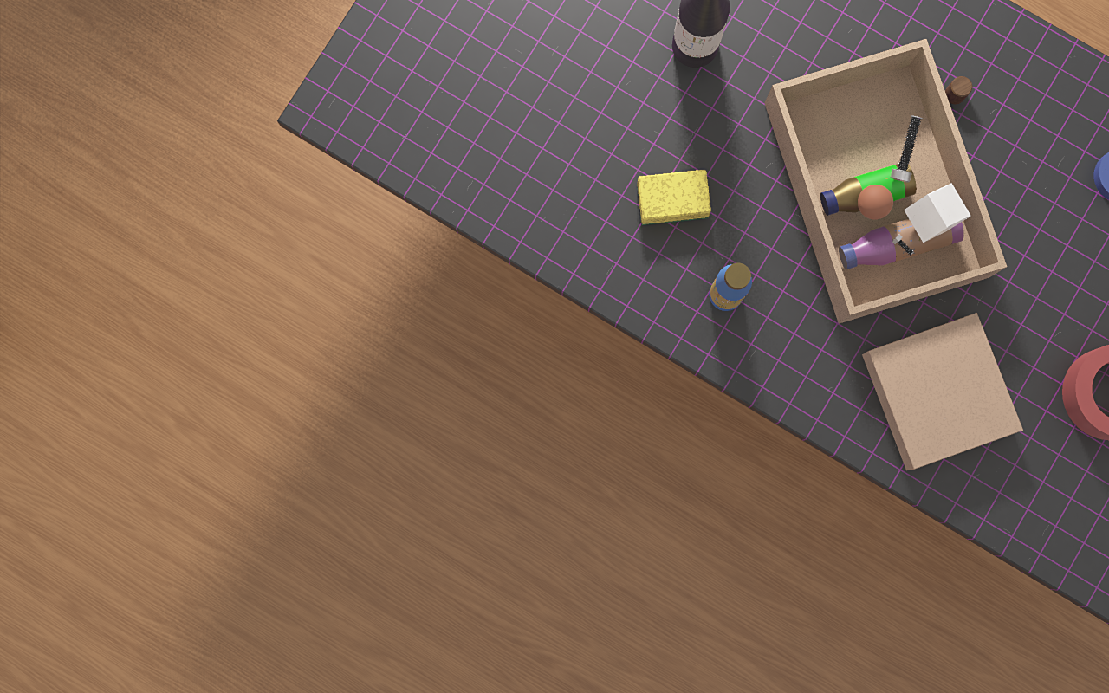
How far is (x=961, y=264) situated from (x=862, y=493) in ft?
2.215

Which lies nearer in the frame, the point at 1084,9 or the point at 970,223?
the point at 970,223

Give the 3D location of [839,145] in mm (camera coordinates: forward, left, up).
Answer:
(1847, -364, 257)

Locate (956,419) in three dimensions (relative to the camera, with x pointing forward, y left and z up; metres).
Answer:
(1.762, -0.489, -0.089)

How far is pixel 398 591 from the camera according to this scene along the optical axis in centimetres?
239.1

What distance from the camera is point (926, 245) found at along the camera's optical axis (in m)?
1.790

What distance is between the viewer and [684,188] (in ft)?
5.933

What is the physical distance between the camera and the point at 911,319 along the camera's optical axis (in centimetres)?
182.0

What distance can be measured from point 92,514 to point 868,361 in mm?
1342

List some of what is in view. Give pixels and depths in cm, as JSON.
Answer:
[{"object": "box", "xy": [942, 391], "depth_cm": 176.6}, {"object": "bottle", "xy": [730, 287], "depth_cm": 169.9}]

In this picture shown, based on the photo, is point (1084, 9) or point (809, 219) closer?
point (809, 219)

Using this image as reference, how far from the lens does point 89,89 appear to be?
2508 millimetres

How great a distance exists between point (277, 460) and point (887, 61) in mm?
1203

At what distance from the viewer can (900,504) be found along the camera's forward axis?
94.53 inches

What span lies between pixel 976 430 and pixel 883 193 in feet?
1.016

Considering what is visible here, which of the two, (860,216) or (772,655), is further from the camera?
(772,655)

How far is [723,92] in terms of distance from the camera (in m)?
1.861

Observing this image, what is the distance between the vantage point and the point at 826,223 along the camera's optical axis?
1834 mm
